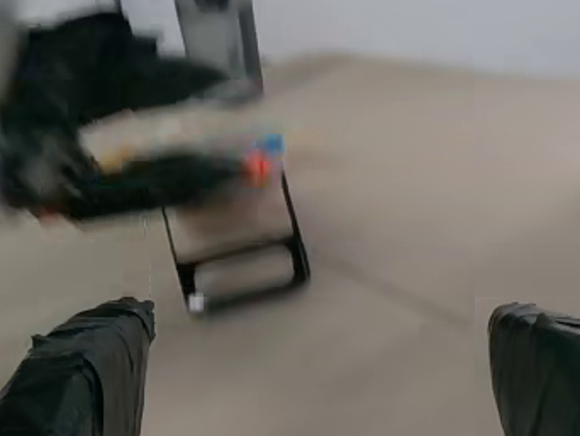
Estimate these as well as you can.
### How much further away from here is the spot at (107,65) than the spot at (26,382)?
9.7 inches

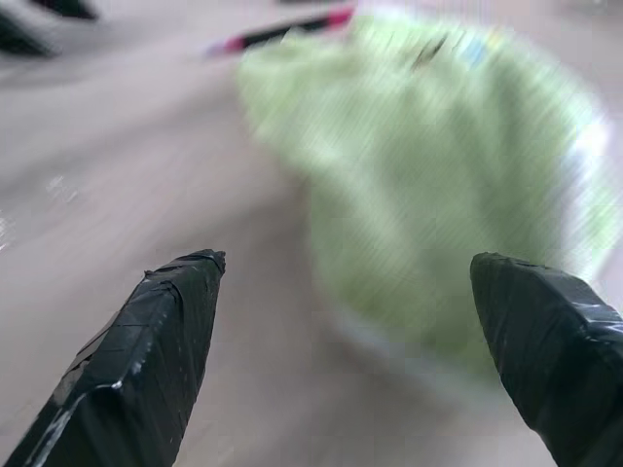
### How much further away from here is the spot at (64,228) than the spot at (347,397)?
2.4 inches

